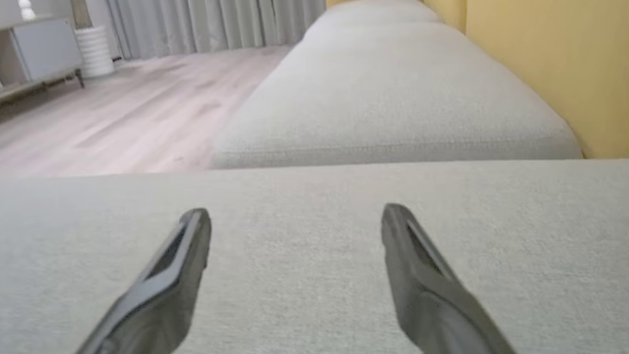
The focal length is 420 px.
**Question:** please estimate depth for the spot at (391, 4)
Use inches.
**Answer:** ~84.2 in.

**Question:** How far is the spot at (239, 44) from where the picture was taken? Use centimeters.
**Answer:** ~382.6 cm.

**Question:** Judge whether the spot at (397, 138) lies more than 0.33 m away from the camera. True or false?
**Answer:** True.

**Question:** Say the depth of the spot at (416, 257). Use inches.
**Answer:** ~3.7 in.

